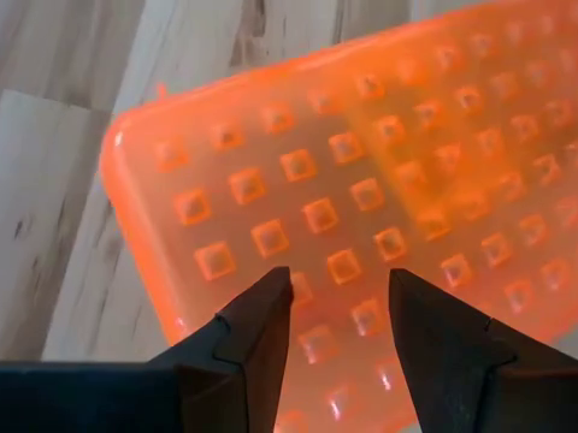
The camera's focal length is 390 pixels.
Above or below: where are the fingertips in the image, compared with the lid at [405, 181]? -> below
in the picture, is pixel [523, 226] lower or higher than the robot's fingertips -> higher
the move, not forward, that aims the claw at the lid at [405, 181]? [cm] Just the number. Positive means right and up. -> [+2, +2]
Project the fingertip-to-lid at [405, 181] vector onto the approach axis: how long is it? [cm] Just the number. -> 3
